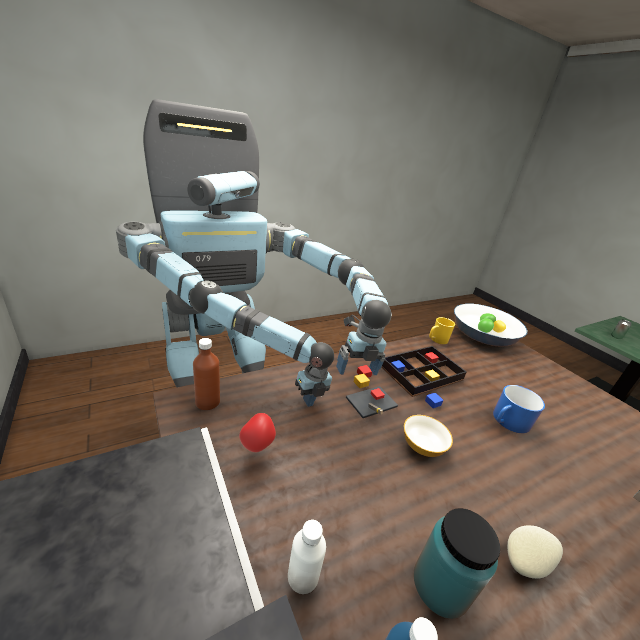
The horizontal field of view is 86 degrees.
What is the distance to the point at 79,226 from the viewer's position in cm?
216.9

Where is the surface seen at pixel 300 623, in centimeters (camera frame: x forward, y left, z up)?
(59.4, 3.4, -52.9)

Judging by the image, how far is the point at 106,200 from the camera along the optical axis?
2.171 metres

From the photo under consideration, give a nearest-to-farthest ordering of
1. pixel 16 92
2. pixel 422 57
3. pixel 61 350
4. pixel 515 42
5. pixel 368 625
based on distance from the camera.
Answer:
pixel 368 625, pixel 16 92, pixel 61 350, pixel 422 57, pixel 515 42

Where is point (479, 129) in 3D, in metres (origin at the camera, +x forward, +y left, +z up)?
(3.323, -1.556, 1.858)

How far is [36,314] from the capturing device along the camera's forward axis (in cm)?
229.2

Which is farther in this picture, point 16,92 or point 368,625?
point 16,92

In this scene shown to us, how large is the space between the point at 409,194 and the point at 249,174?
2.354 meters

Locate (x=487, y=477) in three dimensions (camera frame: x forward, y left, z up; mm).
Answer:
(913, -449, -422)

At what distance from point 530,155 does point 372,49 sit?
7.692 ft

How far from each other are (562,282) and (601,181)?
1013mm

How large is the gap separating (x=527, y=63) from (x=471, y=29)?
84.0 cm

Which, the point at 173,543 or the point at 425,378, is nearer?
the point at 173,543

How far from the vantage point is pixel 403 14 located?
2.479 metres

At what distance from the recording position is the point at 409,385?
1.163 meters

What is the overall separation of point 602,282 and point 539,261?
0.646 meters

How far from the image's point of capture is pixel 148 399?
2.229 m

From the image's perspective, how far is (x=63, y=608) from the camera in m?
0.518

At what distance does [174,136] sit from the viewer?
4.069 ft

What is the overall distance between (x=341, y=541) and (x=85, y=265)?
7.893 feet

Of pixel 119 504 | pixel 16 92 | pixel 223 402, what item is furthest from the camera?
pixel 16 92

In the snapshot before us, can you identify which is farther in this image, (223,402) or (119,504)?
(223,402)

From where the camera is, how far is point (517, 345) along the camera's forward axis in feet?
5.182
